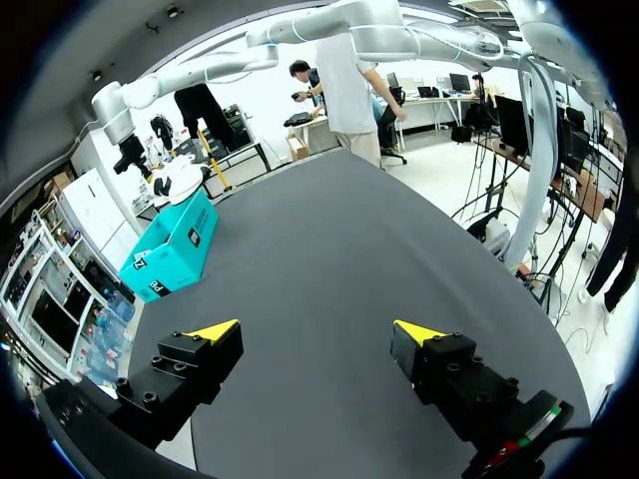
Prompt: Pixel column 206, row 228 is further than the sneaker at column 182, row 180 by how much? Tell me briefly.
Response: 26.4 cm farther.

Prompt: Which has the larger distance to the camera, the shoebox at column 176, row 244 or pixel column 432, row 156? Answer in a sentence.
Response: Pixel column 432, row 156 is further.

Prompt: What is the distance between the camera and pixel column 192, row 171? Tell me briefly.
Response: 43.4 cm.

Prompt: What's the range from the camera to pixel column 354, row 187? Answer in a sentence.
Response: The camera is 67.8 cm from pixel column 354, row 187.

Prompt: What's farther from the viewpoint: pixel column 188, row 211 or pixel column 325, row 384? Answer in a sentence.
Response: The farther one is pixel column 188, row 211.

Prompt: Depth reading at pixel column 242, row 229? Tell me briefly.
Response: Roughly 69.6 cm from the viewpoint.

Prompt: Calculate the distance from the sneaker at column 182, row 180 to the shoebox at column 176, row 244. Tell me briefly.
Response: Looks like 17.8 cm.

